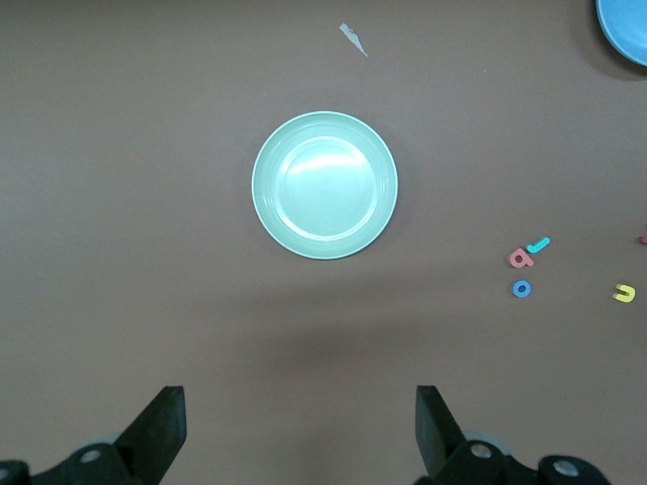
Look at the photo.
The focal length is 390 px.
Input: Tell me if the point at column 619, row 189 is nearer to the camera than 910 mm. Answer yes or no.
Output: yes
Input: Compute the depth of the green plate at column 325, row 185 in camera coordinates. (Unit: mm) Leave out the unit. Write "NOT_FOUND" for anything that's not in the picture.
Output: 547
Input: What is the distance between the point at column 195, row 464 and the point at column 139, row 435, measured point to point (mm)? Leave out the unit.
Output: 592
